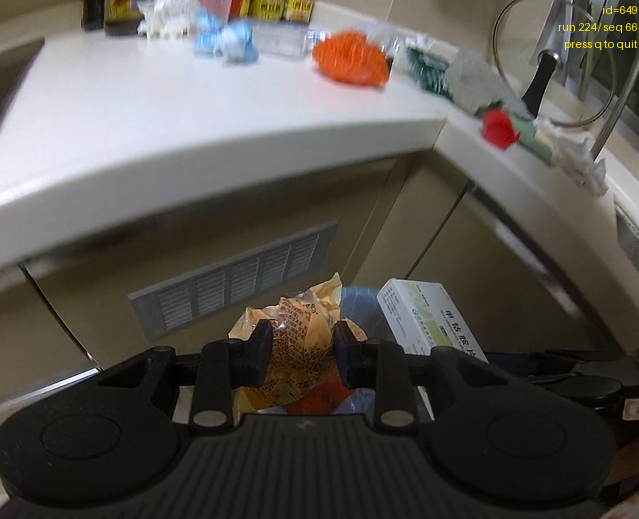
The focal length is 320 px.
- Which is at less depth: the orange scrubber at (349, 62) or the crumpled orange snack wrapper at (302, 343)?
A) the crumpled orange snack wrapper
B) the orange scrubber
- A
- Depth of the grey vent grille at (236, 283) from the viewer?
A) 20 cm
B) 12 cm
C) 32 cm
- C
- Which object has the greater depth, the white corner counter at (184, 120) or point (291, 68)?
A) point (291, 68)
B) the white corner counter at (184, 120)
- A
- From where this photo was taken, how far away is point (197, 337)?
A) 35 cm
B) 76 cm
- A
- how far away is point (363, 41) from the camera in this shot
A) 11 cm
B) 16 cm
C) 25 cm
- C
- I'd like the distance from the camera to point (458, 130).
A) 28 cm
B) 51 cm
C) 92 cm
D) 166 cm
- A
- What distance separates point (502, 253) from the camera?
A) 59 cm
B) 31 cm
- B
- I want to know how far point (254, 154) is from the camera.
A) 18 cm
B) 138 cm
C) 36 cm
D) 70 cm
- A
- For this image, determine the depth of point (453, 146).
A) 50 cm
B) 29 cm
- B
